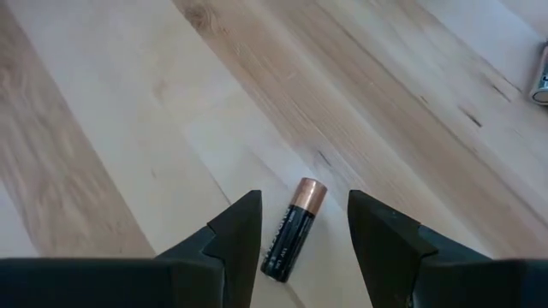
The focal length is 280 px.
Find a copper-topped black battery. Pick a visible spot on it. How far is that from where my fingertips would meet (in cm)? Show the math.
Where the fingertips would meet: at (305, 202), depth: about 10.9 cm
Copper-topped black battery: at (291, 230), depth: about 12.8 cm
Forward = object depth - fingertip depth = 12.8 - 10.9 = 1.9 cm
Right of the fingertips: about -0.4 cm
Down from the fingertips: about 1.6 cm
Total distance = sqrt(forward^2 + right^2 + down^2) = sqrt(1.9^2 + (-0.4)^2 + 1.6^2) = 2.5 cm
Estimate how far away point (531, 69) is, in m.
0.17
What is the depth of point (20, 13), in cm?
18.3
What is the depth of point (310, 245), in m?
0.14
